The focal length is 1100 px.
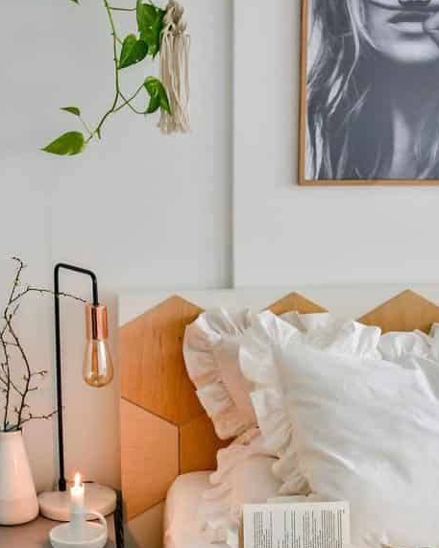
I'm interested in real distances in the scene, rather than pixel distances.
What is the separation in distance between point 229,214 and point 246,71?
318mm

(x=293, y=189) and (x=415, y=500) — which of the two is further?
(x=293, y=189)

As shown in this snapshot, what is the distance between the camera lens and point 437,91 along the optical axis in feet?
8.16

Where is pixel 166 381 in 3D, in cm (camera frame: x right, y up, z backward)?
(-12, -24, -246)

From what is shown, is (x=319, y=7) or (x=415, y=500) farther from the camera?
(x=319, y=7)

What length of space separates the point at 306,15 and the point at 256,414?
2.87 feet

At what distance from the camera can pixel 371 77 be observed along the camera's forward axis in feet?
8.07

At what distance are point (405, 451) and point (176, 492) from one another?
57 cm

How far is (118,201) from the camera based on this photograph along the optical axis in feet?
8.05

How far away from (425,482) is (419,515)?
64mm

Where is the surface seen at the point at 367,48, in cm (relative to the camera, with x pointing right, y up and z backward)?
(33, 50, -245)

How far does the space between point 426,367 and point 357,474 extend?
30 centimetres

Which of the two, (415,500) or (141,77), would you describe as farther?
(141,77)

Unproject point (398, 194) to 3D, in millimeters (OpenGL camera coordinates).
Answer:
(410, 182, -2522)

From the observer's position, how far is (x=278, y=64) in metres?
2.44

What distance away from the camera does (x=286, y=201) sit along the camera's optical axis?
249cm

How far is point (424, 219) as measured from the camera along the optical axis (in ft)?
8.34

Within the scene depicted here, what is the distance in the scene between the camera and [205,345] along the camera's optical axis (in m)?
2.39

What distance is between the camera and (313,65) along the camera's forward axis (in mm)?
2440

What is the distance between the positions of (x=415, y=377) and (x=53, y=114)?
37.9 inches

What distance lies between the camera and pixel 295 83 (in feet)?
8.06
